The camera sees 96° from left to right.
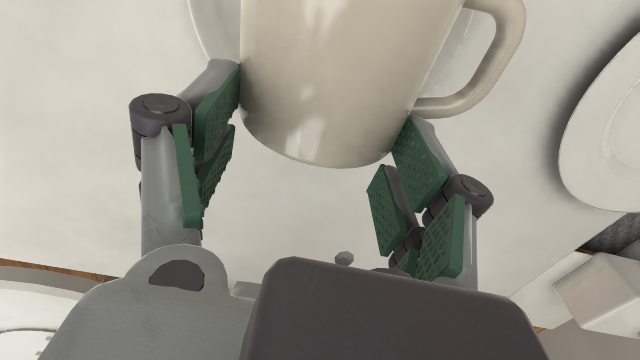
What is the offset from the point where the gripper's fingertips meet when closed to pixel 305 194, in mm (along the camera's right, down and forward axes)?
(-14, 31, 209)

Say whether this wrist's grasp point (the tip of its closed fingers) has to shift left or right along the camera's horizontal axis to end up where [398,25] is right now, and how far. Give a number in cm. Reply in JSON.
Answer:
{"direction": "right", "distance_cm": 2.6}

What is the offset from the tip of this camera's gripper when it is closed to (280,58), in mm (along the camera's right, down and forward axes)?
(-10, -27, -39)

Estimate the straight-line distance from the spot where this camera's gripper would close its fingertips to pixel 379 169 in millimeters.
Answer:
40

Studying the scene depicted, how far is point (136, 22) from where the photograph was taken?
0.753 feet

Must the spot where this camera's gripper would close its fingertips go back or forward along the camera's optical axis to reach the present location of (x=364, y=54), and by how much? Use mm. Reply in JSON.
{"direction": "back", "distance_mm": 45}

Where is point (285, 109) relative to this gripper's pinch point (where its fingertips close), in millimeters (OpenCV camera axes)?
(-10, -12, -29)

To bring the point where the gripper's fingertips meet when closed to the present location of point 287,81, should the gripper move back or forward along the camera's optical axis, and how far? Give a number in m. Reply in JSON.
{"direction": "back", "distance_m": 0.035}

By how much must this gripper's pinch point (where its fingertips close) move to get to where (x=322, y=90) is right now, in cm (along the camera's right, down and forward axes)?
(0.4, -1.7, -3.7)

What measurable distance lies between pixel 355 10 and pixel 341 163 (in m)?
0.06

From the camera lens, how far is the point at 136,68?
0.828ft

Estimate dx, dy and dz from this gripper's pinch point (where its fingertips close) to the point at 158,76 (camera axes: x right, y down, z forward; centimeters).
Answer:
(-14.0, -7.8, 12.1)

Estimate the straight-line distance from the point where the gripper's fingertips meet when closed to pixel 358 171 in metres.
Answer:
0.19

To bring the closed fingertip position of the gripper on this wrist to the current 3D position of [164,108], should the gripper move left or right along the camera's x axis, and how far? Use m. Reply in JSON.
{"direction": "left", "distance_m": 0.040}

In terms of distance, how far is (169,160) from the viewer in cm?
6.8

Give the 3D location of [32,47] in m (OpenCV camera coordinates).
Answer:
(-0.240, -0.111, 0.242)

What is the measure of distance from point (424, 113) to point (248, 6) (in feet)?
0.30

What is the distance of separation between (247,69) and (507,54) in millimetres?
110

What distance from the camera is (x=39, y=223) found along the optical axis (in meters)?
0.38

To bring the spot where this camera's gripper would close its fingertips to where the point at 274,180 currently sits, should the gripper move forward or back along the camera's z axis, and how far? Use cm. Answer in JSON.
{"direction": "forward", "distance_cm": 19.5}
